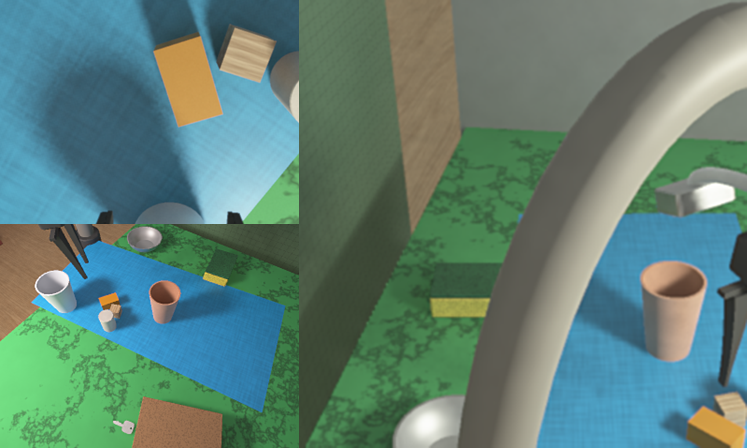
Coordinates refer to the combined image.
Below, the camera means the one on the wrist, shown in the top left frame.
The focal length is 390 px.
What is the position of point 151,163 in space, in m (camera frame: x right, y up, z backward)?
(0.002, -0.038, -0.287)

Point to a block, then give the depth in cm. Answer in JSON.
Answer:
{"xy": [188, 79], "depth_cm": 24.0}

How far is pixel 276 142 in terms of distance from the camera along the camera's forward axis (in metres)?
0.275

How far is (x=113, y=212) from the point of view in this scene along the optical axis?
0.992 ft

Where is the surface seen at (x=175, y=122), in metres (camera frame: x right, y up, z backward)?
(0.019, -0.008, -0.276)

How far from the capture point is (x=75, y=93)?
0.276 m

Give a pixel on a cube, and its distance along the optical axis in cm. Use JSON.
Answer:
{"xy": [245, 53], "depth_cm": 23.2}

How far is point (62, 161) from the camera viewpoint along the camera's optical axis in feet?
0.960

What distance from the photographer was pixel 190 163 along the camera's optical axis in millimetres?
285

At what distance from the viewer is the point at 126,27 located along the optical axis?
0.851 feet

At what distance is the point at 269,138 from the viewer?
27.4 centimetres

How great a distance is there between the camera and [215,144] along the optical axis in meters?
0.279
